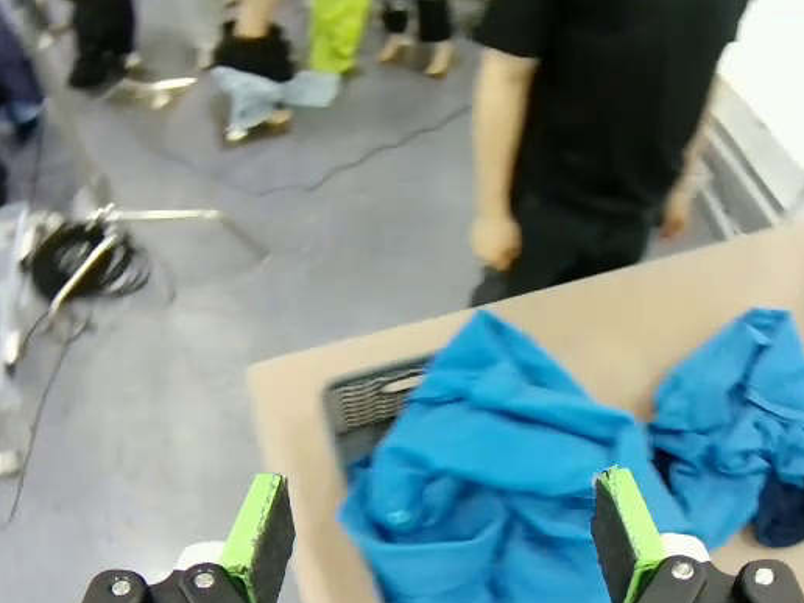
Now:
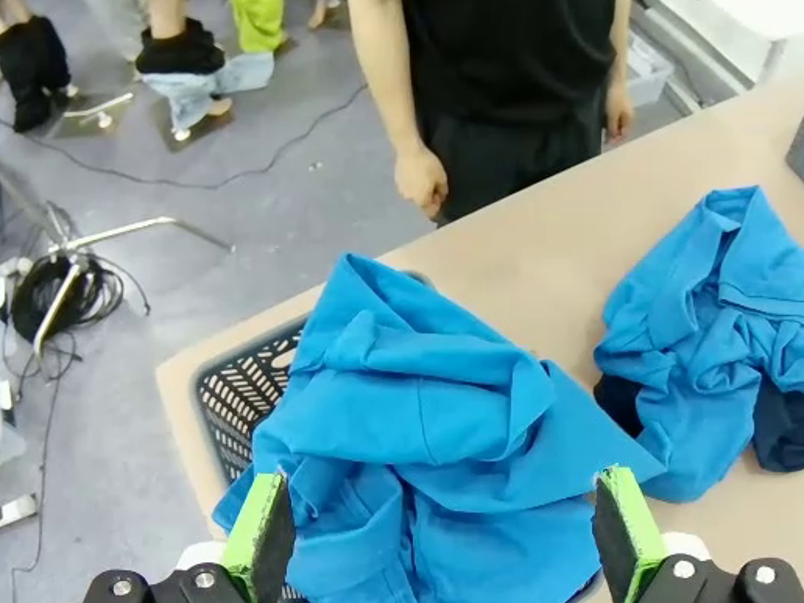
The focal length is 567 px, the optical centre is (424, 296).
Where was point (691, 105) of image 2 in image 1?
[717, 213]
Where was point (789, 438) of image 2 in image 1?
[779, 521]
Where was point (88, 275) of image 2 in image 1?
[119, 248]
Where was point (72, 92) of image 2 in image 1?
[132, 62]
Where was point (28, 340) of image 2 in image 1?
[46, 298]
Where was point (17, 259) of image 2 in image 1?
[48, 214]
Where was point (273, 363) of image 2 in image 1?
[384, 387]
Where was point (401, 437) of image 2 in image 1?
[525, 468]
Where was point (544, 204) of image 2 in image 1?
[612, 292]
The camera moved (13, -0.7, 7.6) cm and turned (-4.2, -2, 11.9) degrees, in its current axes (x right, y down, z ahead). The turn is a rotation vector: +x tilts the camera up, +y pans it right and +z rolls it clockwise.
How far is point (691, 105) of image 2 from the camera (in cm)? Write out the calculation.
In image 1: (717, 213)
Lens distortion: too large to triangulate
Depth: about 200.4 cm
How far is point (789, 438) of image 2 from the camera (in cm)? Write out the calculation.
In image 1: (779, 521)
Lens distortion: too large to triangulate
Depth: about 50.1 cm
